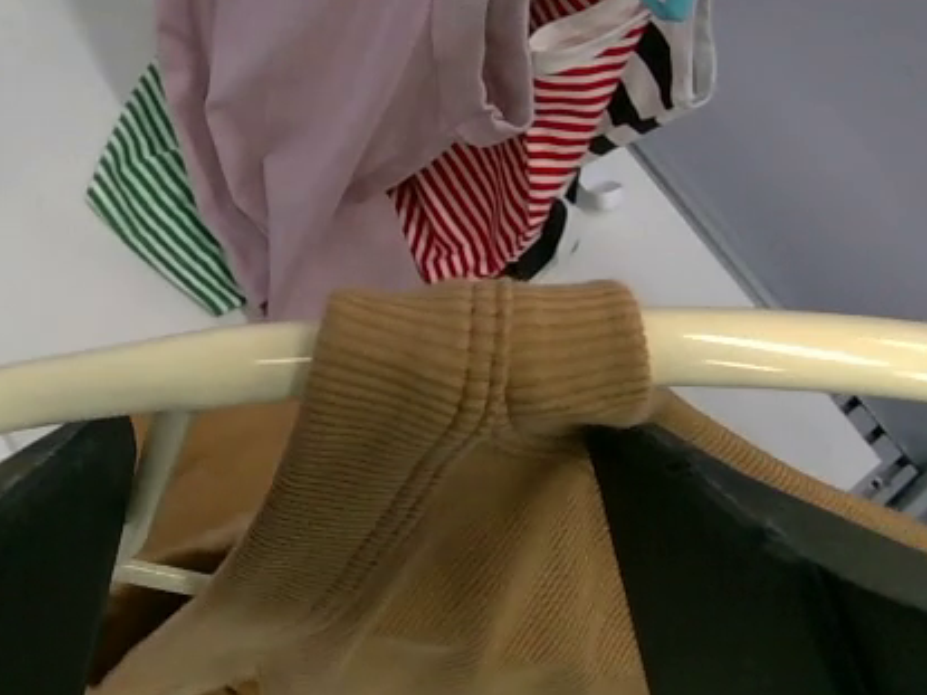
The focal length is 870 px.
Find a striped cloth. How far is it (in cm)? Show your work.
Position in the image: (139, 193)
Edge pixels: (103, 220), (191, 187)
Span in the image = sqrt((191 - 103)^2 + (220 - 187)^2) = 94 px
Physical span: about 6.3 cm
Distance = focal length * physical span / span in the image = 870 * 6.3 / 94 = 58.3 cm
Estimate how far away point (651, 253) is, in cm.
72.0
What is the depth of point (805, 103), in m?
0.706
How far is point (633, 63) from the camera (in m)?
0.501
